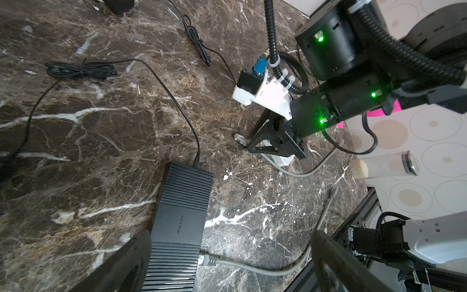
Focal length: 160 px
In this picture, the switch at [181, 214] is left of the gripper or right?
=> left
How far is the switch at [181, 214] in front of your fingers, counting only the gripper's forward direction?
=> roughly 90 millimetres
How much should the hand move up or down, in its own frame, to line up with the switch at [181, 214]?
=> down: 80 millimetres
